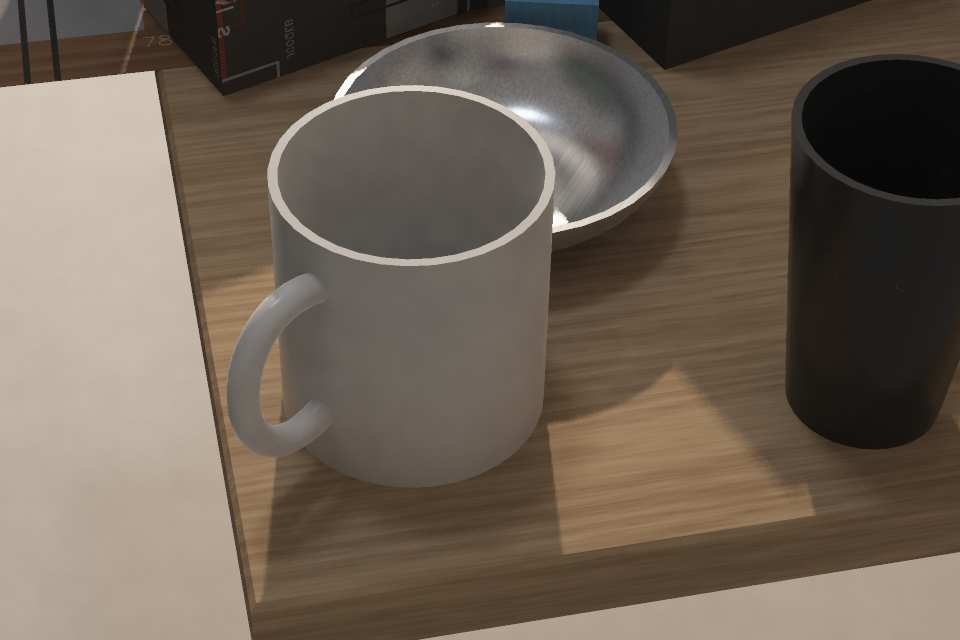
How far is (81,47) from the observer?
82.9 centimetres

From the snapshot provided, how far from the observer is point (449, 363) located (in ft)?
2.04

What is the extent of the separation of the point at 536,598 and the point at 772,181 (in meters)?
0.21

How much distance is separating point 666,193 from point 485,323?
0.564 feet

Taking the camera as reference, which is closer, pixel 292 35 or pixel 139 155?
pixel 292 35

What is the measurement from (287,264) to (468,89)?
195mm

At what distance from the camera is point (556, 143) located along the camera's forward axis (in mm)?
782

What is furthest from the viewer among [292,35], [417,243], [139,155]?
[139,155]

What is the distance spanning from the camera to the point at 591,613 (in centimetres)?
140.9

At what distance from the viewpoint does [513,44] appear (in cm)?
79.2

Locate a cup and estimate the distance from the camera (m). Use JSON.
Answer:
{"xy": [874, 249], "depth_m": 0.605}

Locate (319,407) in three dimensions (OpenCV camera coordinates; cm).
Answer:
(-5.0, 2.7, 64.4)

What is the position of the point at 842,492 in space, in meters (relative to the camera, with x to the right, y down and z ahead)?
(0.116, 0.055, 0.658)

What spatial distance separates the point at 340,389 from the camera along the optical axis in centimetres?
63.5

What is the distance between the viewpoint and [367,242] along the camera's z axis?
2.274 ft

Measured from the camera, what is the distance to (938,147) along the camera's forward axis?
654 mm

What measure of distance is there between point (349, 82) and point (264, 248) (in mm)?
72
